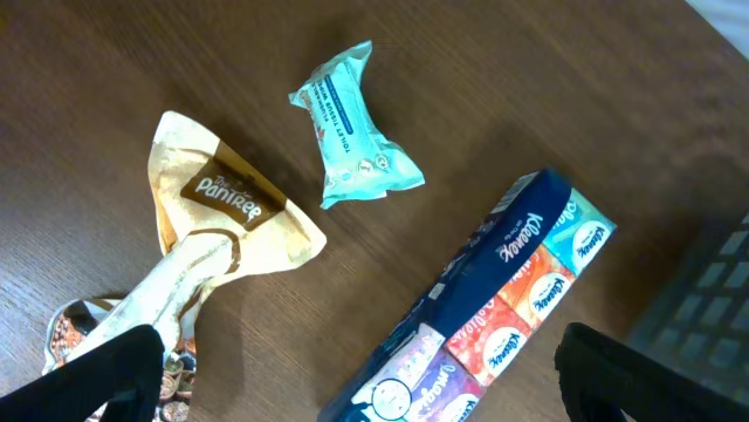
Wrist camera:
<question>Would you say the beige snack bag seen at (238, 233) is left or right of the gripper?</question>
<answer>left</answer>
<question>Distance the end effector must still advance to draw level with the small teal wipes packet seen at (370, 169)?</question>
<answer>19.7 cm</answer>
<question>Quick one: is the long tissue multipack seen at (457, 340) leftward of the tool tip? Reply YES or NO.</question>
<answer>NO</answer>
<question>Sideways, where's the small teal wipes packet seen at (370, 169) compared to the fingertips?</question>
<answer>left: 0.3 cm</answer>
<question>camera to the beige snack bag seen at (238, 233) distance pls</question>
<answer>27.1 cm</answer>
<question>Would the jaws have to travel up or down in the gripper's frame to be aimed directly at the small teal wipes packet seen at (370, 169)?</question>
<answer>down</answer>
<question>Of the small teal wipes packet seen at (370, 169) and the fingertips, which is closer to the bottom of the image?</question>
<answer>the fingertips</answer>
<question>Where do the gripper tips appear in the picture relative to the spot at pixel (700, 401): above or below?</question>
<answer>above</answer>
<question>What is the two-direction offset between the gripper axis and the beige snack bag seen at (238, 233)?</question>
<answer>left: 9.7 cm; down: 6.1 cm</answer>
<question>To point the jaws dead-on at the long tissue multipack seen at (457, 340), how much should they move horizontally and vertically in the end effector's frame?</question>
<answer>right: 5.8 cm; down: 12.6 cm</answer>
